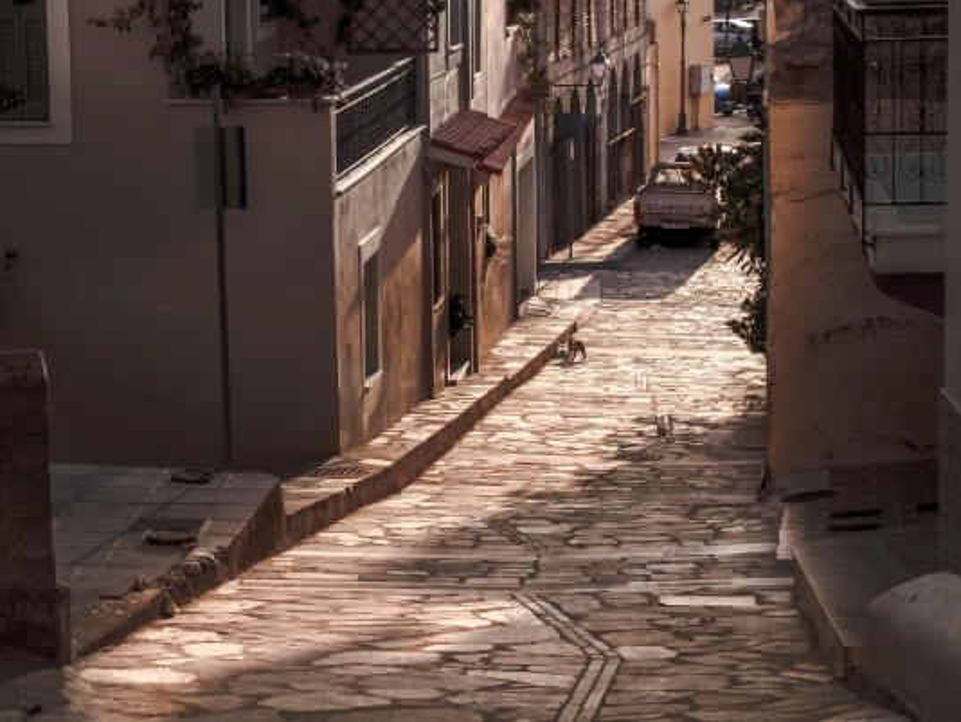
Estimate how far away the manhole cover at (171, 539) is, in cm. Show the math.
Edge pixels: (144, 537), (197, 537)
Actual size ≈ 30.8 cm
Size in the image = 197 - 144 = 53 px
Focal length ≈ 1940 px
Distance from the camera = focal length · actual size / size in the image = 1940 · 30.8 / 53 = 1127.4 cm
